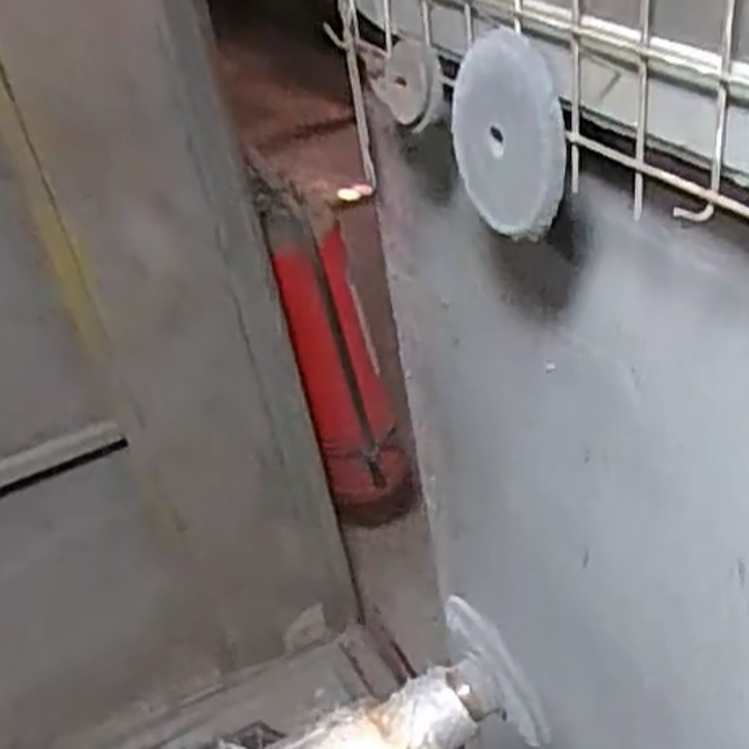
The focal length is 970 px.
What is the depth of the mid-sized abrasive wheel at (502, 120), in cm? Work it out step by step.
Opposite edges: (495, 27), (522, 240)
Real span: about 13.2 cm
Span in pixels = sqrt((522 - 495)^2 + (240 - 27)^2) = 215 px
Distance = focal length * real span / span in pixels = 970 * 13.2 / 215 = 59.6 cm
